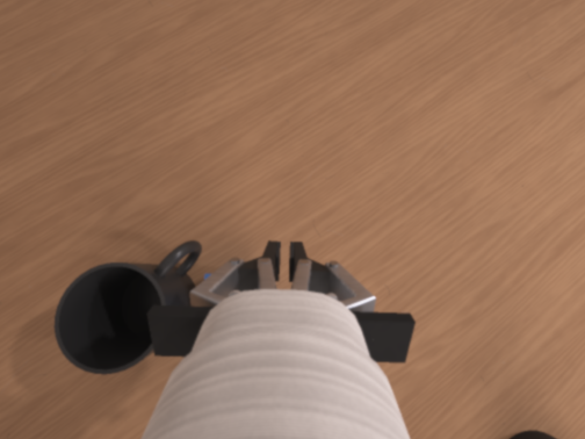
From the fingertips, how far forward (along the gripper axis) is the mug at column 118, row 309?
About 2.7 inches along the axis.

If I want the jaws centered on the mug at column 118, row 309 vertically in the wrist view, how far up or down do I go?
Roughly 3.8 inches down.

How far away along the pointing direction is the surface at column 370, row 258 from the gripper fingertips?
Roughly 4.5 inches ahead of the tips.

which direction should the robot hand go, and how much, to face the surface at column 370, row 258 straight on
It needs 3.6 inches right and 2.7 inches down.

